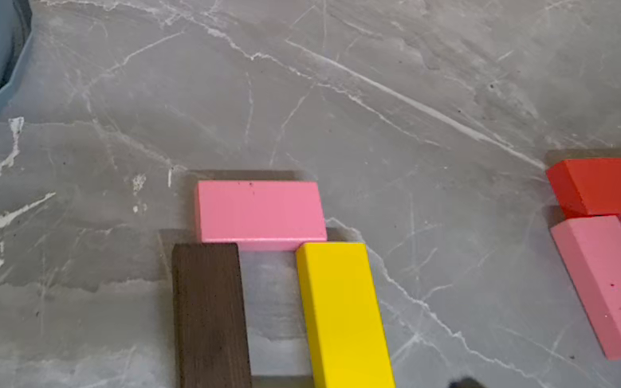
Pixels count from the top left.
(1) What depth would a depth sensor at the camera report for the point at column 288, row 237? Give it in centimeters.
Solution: About 26.0 centimetres.
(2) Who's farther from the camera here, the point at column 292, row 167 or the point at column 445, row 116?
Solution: The point at column 445, row 116.
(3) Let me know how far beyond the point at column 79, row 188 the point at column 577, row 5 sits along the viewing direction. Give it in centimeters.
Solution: About 17.1 centimetres.
